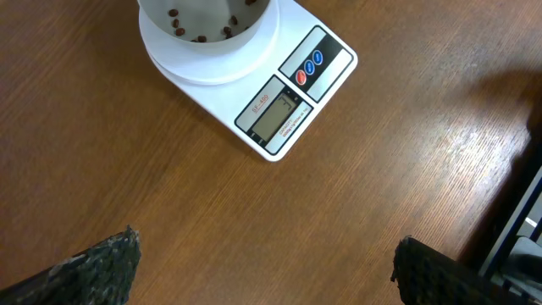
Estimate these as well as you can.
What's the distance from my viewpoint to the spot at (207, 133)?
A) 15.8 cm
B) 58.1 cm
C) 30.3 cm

C

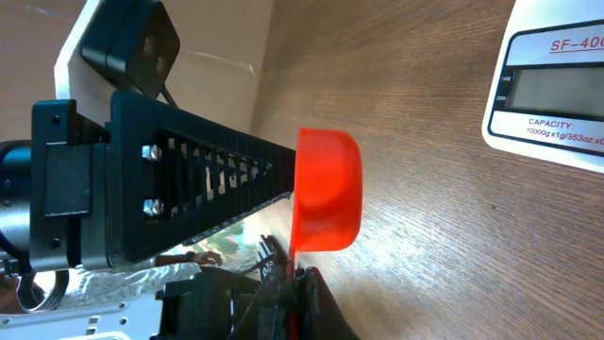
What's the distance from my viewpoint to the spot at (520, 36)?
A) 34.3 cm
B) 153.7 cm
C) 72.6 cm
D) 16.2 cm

D

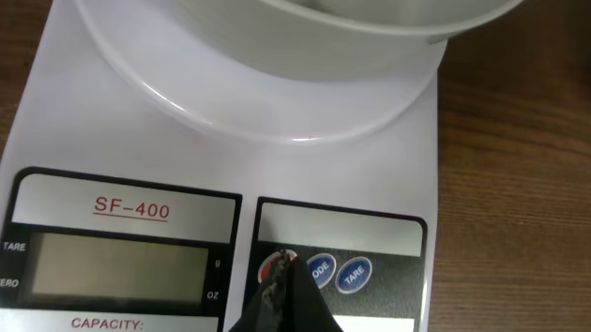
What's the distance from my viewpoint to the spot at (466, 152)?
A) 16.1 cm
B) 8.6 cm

A

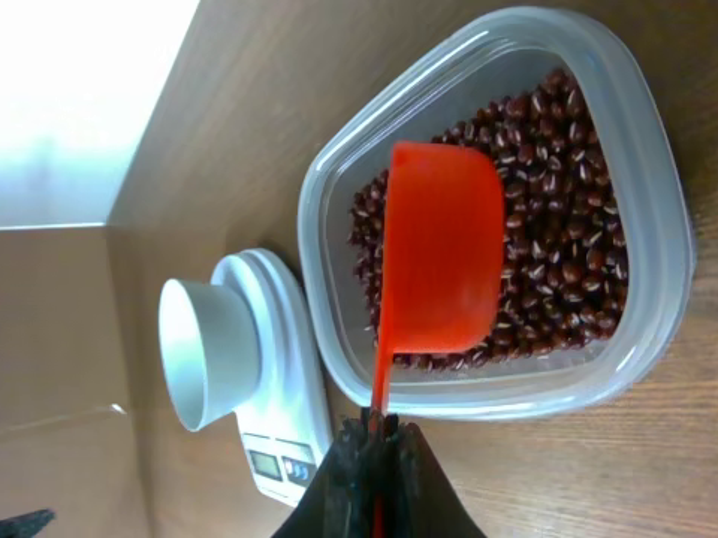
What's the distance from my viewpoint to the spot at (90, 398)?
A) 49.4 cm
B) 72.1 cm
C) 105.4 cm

C

